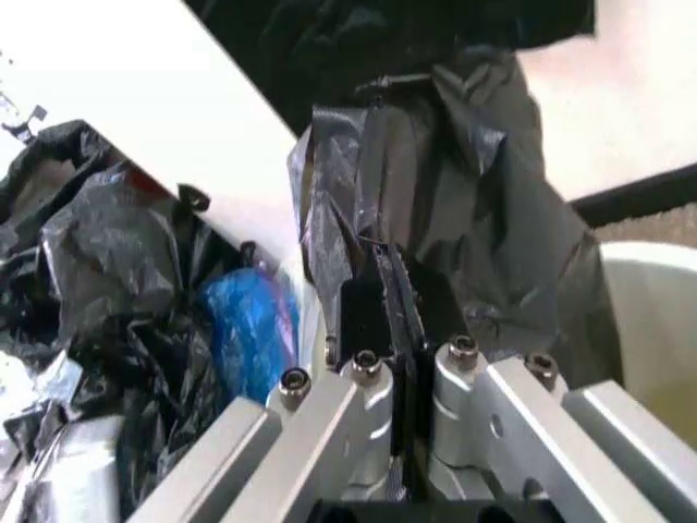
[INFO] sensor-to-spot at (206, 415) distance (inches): 23.0
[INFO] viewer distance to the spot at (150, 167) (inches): 25.6
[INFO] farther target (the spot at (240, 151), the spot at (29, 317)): spot at (29, 317)
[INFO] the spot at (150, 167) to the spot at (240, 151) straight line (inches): 8.1
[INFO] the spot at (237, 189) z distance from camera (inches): 25.2
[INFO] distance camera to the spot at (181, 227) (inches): 26.8
